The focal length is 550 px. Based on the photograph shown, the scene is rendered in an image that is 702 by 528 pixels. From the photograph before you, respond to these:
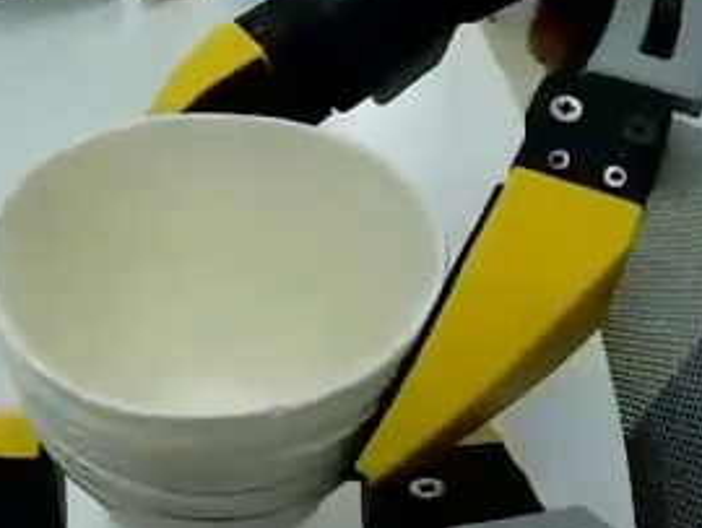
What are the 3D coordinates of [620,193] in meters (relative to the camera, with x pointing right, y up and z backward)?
(0.042, 0.008, -0.077)

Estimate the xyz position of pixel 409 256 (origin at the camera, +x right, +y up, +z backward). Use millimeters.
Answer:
(10, 1, -95)

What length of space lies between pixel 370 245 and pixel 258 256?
2.2 centimetres

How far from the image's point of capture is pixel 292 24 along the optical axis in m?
0.118

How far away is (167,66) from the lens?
0.470 meters

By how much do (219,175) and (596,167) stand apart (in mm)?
68

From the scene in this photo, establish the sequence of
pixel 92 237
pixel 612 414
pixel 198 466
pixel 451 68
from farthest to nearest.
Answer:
1. pixel 451 68
2. pixel 612 414
3. pixel 92 237
4. pixel 198 466

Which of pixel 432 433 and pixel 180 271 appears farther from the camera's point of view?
pixel 180 271

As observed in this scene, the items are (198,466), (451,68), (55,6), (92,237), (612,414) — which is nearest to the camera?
(198,466)

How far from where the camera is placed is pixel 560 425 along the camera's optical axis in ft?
0.711

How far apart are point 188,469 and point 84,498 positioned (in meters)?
0.133

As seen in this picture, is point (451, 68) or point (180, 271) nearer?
point (180, 271)

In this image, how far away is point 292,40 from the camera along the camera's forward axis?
117 mm

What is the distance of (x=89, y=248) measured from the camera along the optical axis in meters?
0.087

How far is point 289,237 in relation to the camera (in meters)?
0.106

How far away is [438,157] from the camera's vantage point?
0.380 metres

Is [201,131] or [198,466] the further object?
[201,131]

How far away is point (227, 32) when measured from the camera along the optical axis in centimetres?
12.1

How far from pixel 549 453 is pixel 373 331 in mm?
151

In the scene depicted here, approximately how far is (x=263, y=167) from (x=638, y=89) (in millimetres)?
72

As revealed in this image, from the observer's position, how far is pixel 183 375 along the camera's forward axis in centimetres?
10.4

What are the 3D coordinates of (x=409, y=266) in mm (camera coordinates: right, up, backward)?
(10, -1, -95)

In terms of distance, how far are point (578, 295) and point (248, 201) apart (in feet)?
0.206
